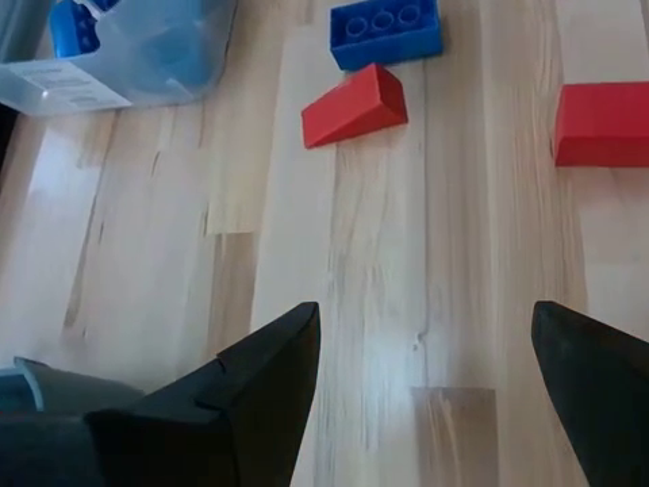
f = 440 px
Tell me if the red wedge at pixel x=352, y=107 would slide into a 3 inches opening without touching the sides. yes
How far does the camera sit from the red wedge at pixel x=352, y=107? No need to be exact. Don't use digits. ten inches
